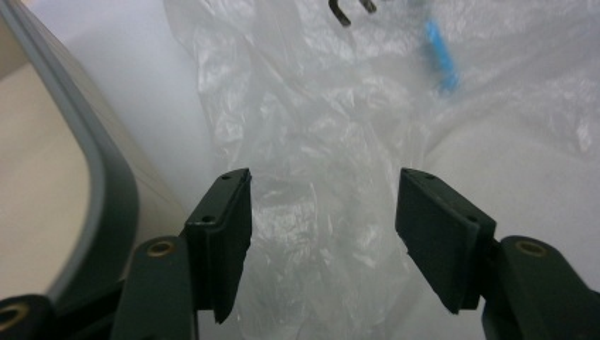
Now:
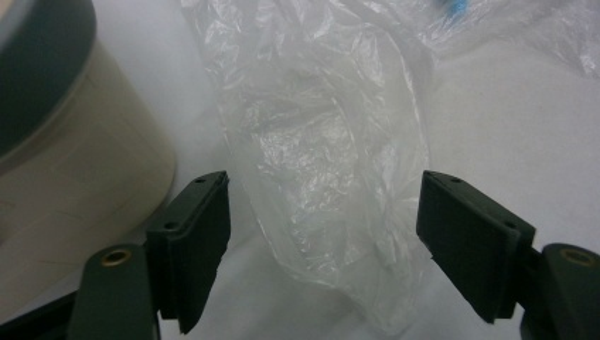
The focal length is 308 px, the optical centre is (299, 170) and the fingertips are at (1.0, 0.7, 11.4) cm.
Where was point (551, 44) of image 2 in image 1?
[545, 119]
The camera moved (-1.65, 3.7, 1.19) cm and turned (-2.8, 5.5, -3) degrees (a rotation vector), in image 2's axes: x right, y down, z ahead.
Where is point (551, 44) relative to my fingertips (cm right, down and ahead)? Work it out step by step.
Same point in image 1: (545, 119)
Lens distortion: small
Corrected for the turn = (545, 119) rotated by (2.8, -5.5, 3) degrees = (504, 119)
Disparity in y = 119 − 44 = 75 px
Pixels from centre = 119 − 170 = -51 px
Depth = (focal length × move down − pixels from centre × move ahead) / disparity = (308 × 3.7 − (-51) × 1.19) / 75 = (1139.6 − (-60.69)) / 75 = 1200.29 / 75 = 16.0 cm
Right of the camera = (x − centre x) × depth / focal length = (551 − 299) × 16.0 / 308 = 13.1 cm
Down from the camera = (y − centre y) × depth / focal length = (44 − 170) × 16.0 / 308 = -6.5 cm
Offset = (right, down, depth) − fingertips = (13.1, -6.5, 16.0) − (1.0, 0.7, 11.4) = (12.1, -7.2, 4.6) cm
If I closed now, would that point be between the fingertips? no
